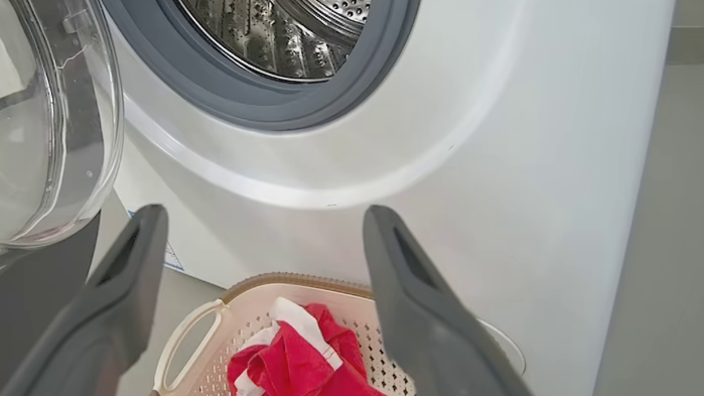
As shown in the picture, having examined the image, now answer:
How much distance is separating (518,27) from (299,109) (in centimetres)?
19.9

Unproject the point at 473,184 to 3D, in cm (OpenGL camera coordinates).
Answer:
(8.5, 1.1, -38.1)

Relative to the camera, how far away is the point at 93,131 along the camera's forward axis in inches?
13.13

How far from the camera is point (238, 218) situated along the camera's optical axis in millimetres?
576

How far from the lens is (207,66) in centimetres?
51.7

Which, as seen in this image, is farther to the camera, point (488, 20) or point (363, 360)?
point (363, 360)

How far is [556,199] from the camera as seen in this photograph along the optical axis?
0.36 metres

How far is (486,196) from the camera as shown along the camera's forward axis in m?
0.38

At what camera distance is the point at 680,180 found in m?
0.73

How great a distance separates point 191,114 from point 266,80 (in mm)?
94

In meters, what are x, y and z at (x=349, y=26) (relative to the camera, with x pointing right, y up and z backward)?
(-0.001, 0.213, -0.608)

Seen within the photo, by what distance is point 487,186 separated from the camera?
0.38 meters

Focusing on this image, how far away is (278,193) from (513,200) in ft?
0.79

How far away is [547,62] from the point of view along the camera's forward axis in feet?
0.97

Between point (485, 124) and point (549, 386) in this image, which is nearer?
point (485, 124)

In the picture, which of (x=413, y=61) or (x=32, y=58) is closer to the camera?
(x=32, y=58)

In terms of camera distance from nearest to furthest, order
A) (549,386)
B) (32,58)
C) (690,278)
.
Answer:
(32,58)
(549,386)
(690,278)

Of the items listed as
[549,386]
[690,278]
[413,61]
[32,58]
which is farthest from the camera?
[690,278]

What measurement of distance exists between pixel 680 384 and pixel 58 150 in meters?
0.58

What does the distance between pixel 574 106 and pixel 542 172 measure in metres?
0.05

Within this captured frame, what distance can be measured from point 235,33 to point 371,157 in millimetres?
268

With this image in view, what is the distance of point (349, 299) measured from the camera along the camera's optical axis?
0.52 metres

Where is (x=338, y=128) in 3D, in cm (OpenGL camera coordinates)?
(-1.1, 6.1, -44.0)
